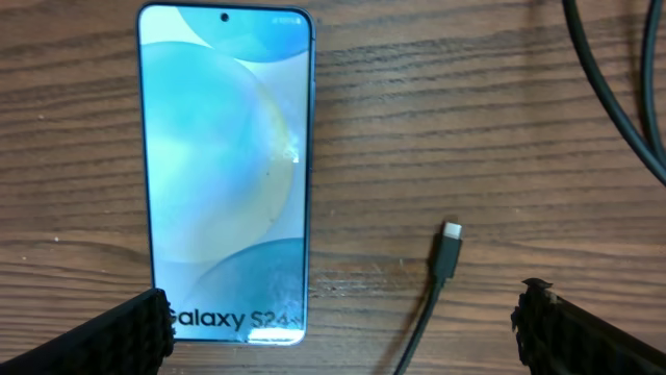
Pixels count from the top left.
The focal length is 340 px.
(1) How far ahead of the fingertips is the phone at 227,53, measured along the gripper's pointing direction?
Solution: 3.2 in
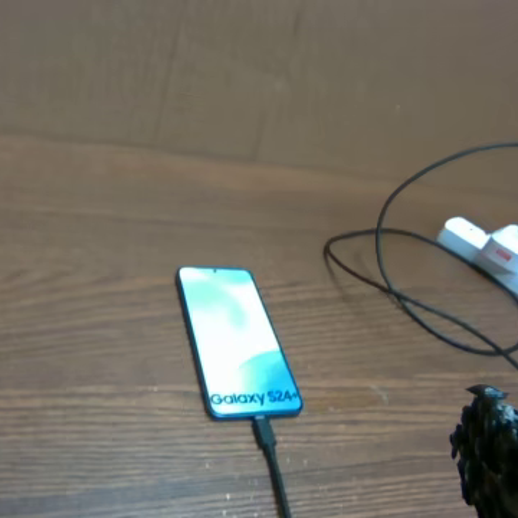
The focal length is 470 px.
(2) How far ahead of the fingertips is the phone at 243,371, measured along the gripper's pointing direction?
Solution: 8.5 in
